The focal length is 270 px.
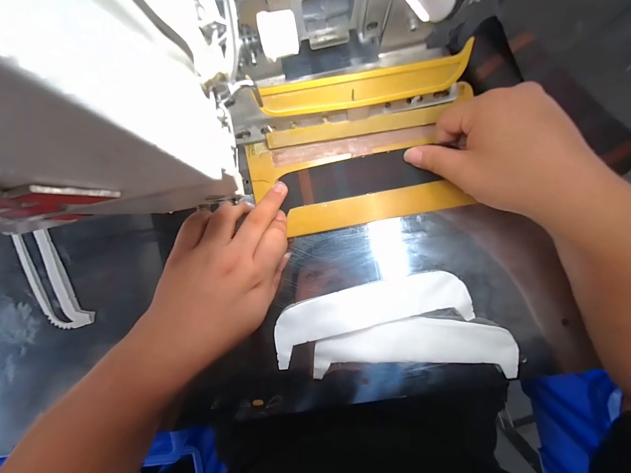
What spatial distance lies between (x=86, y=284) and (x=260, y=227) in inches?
8.58

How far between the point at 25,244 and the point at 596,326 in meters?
0.565

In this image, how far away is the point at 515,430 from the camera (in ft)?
2.719

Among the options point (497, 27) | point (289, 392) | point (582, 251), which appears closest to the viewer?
point (582, 251)

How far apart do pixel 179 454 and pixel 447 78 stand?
0.696 m

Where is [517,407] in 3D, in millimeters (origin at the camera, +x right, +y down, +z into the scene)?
(623, 527, 849)

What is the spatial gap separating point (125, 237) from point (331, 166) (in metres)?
0.240

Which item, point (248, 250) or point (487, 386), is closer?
point (248, 250)

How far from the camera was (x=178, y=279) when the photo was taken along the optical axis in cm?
22.1

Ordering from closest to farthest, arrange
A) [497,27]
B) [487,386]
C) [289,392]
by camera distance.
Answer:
[497,27] < [289,392] < [487,386]

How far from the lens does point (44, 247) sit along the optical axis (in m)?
0.293

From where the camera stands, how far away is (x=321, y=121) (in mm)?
263

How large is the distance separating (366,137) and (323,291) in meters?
0.162

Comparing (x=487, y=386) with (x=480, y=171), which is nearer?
(x=480, y=171)

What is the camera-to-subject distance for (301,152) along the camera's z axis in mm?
275

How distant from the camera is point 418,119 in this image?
25.7 cm

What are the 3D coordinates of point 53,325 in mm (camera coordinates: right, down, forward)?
(-283, 96, 297)

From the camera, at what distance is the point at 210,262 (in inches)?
8.90

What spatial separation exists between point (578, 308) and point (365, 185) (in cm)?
22.7

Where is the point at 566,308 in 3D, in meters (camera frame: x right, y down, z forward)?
(0.242, 0.069, 0.265)

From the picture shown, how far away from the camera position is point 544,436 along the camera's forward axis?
51.3 cm

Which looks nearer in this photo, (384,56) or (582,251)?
(582,251)

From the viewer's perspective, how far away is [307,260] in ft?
0.935
